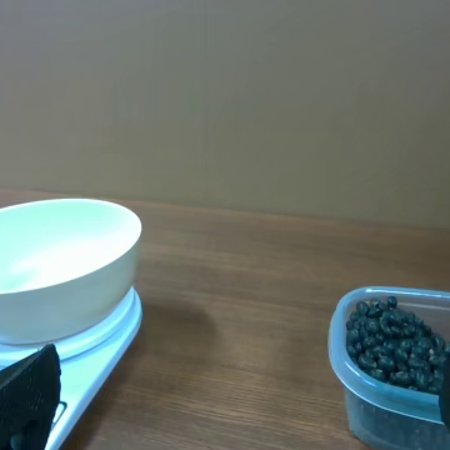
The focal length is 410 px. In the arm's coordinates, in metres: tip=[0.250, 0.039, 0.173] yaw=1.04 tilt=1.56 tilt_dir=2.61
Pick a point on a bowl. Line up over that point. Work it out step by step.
Bowl: pixel (26, 269)
Spot straight below the gripper: below the image
Offset right in the image ≈ -0.222 m
Offset up in the image ≈ 0.263 m
Image right, in the arm's axes = (cos(yaw), sin(yaw)) = (cos(1.04), sin(1.04)) = (0.506, 0.862)
Image up, in the arm's axes = (-sin(yaw), cos(yaw)) = (-0.862, 0.506)
Move = offset right × image right + offset up × image up = -0.222 × (0.506, 0.862) + 0.263 × (-0.862, 0.506) = (-0.339, -0.058) m
Goal = tip + move = (0.250, 0.039) + (-0.339, -0.058) = (-0.089, -0.019) m
Distance to move = √((-0.339)² + (-0.058)²) = 0.344 m
Already lined up (within 0.02 m)? 0.344 ≥ 0.02, so no
